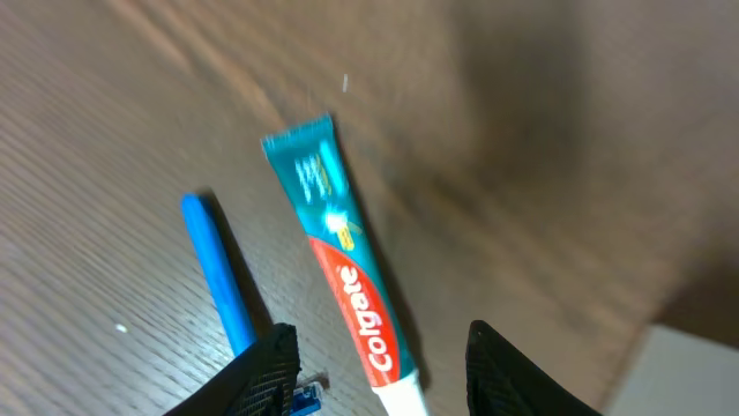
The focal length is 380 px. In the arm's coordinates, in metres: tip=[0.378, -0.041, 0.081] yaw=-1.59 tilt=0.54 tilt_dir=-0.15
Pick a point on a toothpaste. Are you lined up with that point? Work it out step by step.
Toothpaste: pixel (301, 149)
Where the gripper would land: (358, 299)
Gap right in the image ~ -0.026 m
Gap up in the image ~ 0.068 m
Image right, in the arm's axes = (cos(yaw), sin(yaw)) = (cos(-1.59), sin(-1.59)) = (-0.019, -1.000)
Image up, in the arm's axes = (-sin(yaw), cos(yaw)) = (1.000, -0.019)
Move = gap right * image right + gap up * image up = -0.026 * (-0.019, -1.000) + 0.068 * (1.000, -0.019) = (0.068, 0.025) m
Goal = tip + move = (0.378, -0.041) + (0.068, 0.025) = (0.446, -0.016) m
Length of the move = sqrt(0.068**2 + 0.025**2) = 0.072 m
Lined up (within 0.02 m)? 0.072 >= 0.02, so no
